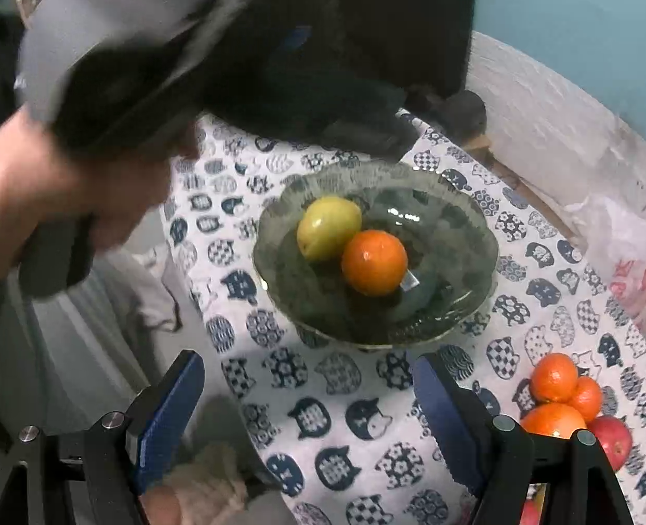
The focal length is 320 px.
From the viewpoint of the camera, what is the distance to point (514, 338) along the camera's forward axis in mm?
256

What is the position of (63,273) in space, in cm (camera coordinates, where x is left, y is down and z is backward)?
(11.2, 0.4, -10.5)

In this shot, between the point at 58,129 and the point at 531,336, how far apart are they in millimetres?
348

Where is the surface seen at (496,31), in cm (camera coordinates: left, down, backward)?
(-49.9, -65.5, -63.2)

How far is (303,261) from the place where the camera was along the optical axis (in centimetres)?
35.3

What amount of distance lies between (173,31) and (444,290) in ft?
1.054

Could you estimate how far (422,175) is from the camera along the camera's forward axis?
37.8cm

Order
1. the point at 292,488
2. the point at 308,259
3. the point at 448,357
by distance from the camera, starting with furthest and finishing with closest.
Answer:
the point at 308,259 > the point at 448,357 > the point at 292,488

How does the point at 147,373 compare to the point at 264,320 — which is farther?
the point at 147,373

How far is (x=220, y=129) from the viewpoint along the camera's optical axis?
507 mm

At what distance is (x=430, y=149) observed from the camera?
432 millimetres

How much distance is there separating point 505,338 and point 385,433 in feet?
0.462

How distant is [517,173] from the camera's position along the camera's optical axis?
85.4 cm

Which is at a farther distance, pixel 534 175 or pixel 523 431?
pixel 534 175

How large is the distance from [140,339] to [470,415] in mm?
803

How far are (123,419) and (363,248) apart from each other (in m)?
0.248

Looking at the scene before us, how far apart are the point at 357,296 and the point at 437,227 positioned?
138 millimetres

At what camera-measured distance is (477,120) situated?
836 mm

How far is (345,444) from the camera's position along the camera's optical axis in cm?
22.6

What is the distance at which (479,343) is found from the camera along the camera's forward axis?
0.263 metres

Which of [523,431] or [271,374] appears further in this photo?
[271,374]

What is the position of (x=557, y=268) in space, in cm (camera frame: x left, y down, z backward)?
(-27.1, 0.4, -29.7)

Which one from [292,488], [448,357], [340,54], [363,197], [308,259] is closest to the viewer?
[292,488]
